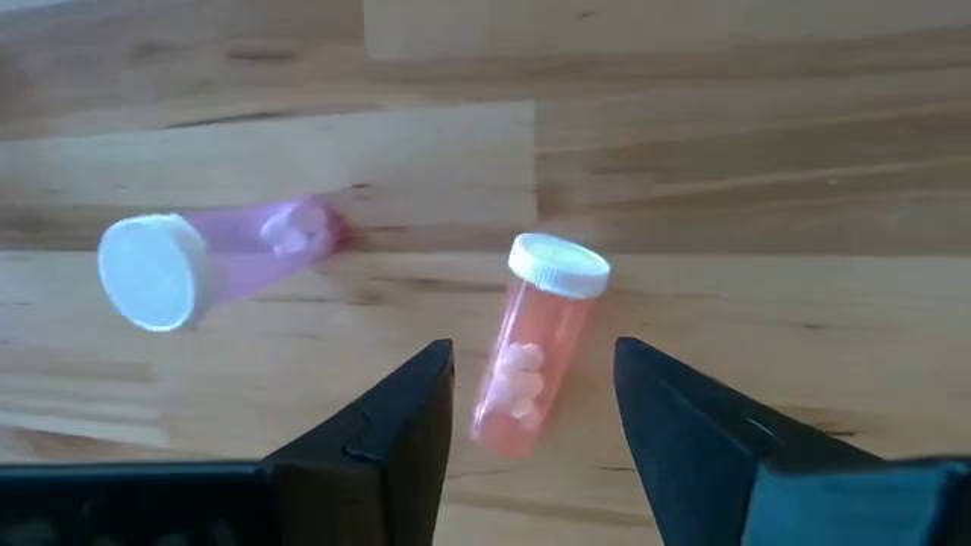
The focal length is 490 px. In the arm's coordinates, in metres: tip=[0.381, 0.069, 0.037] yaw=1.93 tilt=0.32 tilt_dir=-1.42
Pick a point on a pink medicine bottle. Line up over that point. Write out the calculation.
Pink medicine bottle: pixel (562, 272)
Spot straight below the gripper: (571, 303)
Error right in the picture ≈ -0.003 m
Error up in the picture ≈ 0.010 m
Picture right, in the arm's axes = (cos(yaw), sin(yaw)) = (cos(1.93), sin(1.93)) = (-0.352, 0.936)
Picture up, in the arm's axes = (-sin(yaw), cos(yaw)) = (-0.936, -0.352)
Move = error right × picture right + error up × picture up = -0.003 × (-0.352, 0.936) + 0.010 × (-0.936, -0.352) = (-0.008, -0.006) m
New position = tip + move = (0.381, 0.069) + (-0.008, -0.006) = (0.373, 0.063) m
Distance to move = √((-0.008)² + (-0.006)²) = 0.010 m
Lined up already (within 0.02 m)? 0.010 < 0.02, so yes
